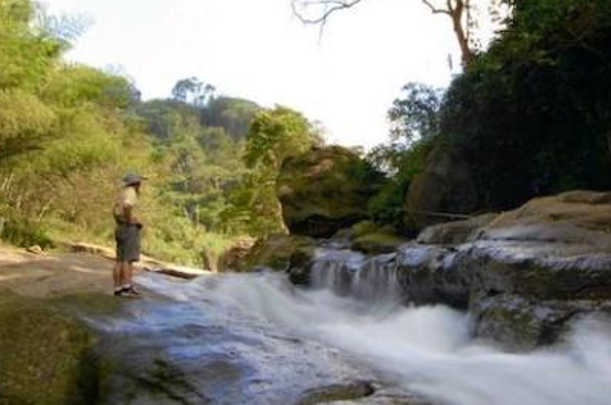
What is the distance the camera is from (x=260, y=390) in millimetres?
3854

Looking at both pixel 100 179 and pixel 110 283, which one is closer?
pixel 110 283

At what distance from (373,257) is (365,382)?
627 centimetres

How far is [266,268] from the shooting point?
14669 millimetres

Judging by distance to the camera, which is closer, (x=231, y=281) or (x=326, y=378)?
(x=326, y=378)

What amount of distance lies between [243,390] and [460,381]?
43.7 inches

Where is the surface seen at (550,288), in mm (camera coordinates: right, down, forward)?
(1631, 571, 4691)

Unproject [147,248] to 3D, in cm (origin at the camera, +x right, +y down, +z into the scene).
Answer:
(-535, 150, 2759)

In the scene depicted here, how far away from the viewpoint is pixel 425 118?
17.2 m

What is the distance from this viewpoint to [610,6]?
9037mm

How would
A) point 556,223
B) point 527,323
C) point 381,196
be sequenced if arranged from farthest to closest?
point 381,196
point 556,223
point 527,323

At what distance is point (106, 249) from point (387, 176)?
8038 millimetres

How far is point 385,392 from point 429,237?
5556 millimetres

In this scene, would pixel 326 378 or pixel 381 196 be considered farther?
pixel 381 196

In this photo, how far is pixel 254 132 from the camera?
2975cm

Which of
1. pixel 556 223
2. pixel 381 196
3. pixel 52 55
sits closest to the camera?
pixel 556 223

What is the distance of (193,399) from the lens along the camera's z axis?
12.9ft

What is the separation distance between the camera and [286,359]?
173 inches

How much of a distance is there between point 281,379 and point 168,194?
112 feet

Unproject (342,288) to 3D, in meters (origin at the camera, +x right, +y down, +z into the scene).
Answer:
(0.56, 1.13, 10.07)

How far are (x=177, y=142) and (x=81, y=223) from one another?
35.5 meters

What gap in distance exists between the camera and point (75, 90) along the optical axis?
21.3 meters

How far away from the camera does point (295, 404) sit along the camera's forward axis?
11.8 feet
